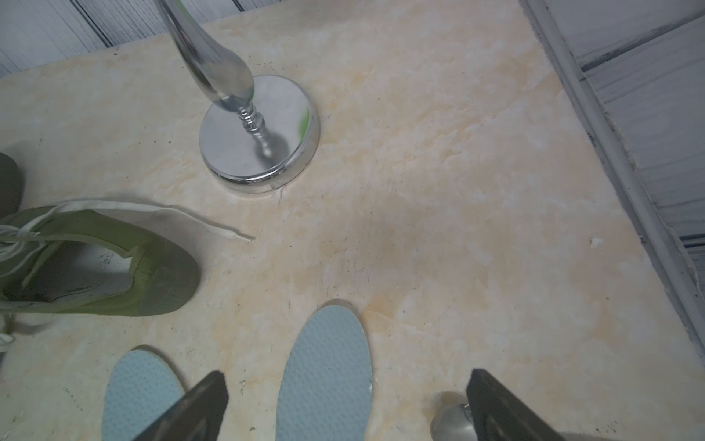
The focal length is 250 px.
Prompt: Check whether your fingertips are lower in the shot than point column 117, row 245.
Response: Yes.

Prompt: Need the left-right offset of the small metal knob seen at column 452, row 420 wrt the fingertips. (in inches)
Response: 3.1 in right, roughly.

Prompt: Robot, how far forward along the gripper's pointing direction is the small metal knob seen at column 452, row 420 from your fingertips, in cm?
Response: Roughly 4.9 cm.

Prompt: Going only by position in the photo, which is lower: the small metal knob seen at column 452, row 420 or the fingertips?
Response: In the photo, the small metal knob seen at column 452, row 420 appears lower than the fingertips.

